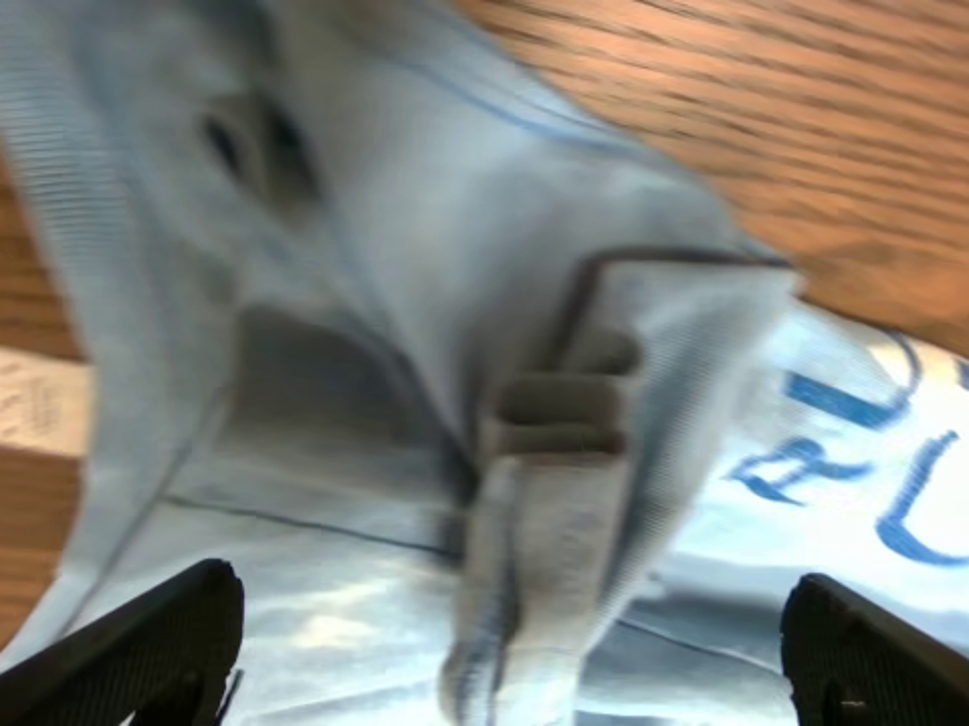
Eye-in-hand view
Query: lateral delta fingertips to the white label at 37,390
Use a full sentence.
Result: For the fingers to line up with the white label at 37,390, the hand should shift 11.3 centimeters to the left.
Query: What forward advance puts the fingertips level with the white label at 37,390? Use a full sentence.
Result: In the pointing direction, the distance still to close between the jaws and the white label at 37,390 is 6.4 centimeters.
